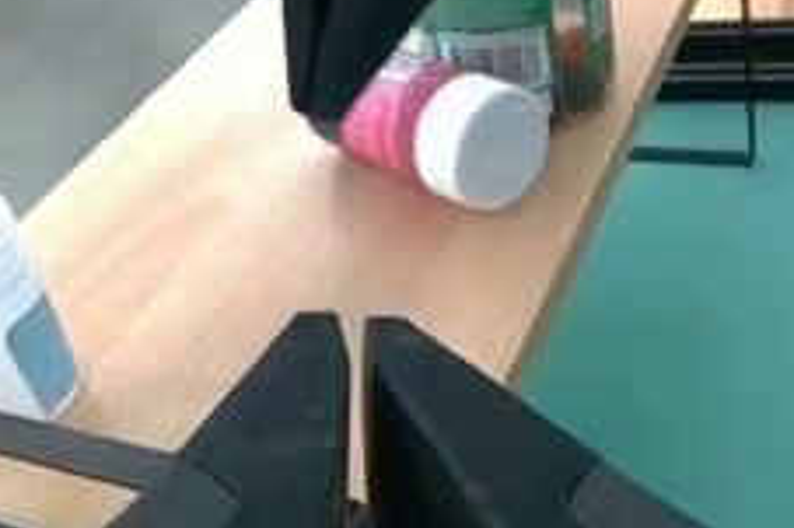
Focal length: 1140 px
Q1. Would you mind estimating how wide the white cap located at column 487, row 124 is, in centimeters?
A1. I'd put it at 3.9 cm.

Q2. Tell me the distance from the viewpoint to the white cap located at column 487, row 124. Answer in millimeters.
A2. It's about 319 mm away.

